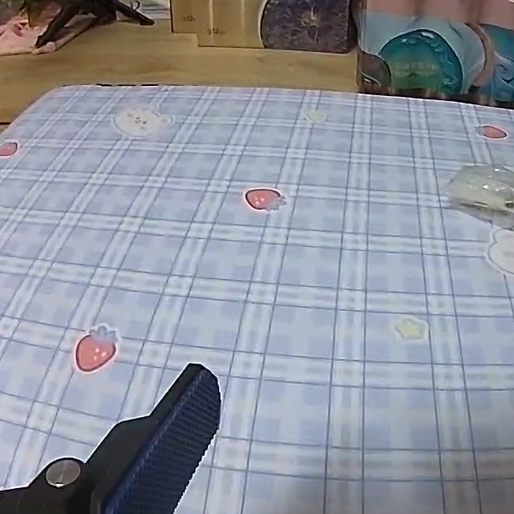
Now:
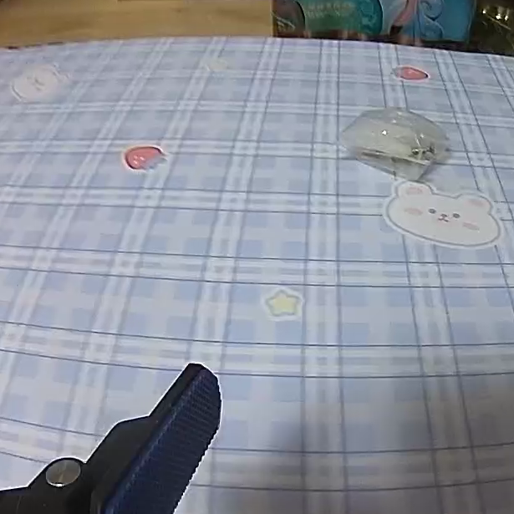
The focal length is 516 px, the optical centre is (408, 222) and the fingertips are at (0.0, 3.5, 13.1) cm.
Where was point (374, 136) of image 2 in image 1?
[476, 190]
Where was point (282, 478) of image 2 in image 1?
[423, 471]
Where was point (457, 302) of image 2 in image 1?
out of view
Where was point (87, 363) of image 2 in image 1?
[236, 378]
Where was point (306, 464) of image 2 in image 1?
[443, 459]
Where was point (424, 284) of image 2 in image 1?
out of view
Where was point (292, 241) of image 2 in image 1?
[412, 277]
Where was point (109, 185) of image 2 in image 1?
[235, 222]
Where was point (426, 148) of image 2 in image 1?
out of view
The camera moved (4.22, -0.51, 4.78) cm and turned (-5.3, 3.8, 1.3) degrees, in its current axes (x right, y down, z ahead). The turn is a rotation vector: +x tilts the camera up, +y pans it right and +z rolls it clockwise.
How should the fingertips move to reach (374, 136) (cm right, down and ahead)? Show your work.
Same point in image 1: (476, 190)
Lens distortion: small
With the camera's turn undone = (476, 190) rotated by (5.3, -3.8, -1.3) degrees = (441, 141)
Shift in x = 441 - 374 = 67 px
Pixels from centre = 441 - 408 = 33 px
Depth = (focal length * move right - pixels from centre * move ahead) / shift = (516 * 4.22 - 33 * 4.78) / 67 = (2177.52 - 157.74) / 67 = 2019.78 / 67 = 30.1 cm
Right of the camera = (x - centre x) * depth / focal length = (374 - 408) * 30.1 / 516 = -2.0 cm
Down from the camera = (y - centre y) * depth / focal length = (136 - 222) * 30.1 / 516 = -5.0 cm
From the fingertips = (right, down, depth) - fingertips = (-2.0, -5.0, 30.1) - (0.0, 3.5, 13.1) = (-2.0, -8.5, 17.0) cm
Would the fingertips close on that exact spot? no
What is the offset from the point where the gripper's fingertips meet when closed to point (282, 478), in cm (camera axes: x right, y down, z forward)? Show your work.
Same point in image 1: (423, 471)
Lens distortion: too large to triangulate
Estimated depth: about 17.3 cm
Right of the camera: about -4.8 cm
Down from the camera: about 9.6 cm
From the fingertips = (right, down, depth) - fingertips = (-4.8, 9.6, 17.3) - (0.0, 3.5, 13.1) = (-4.8, 6.1, 4.2) cm
Would the fingertips close on that exact spot? no
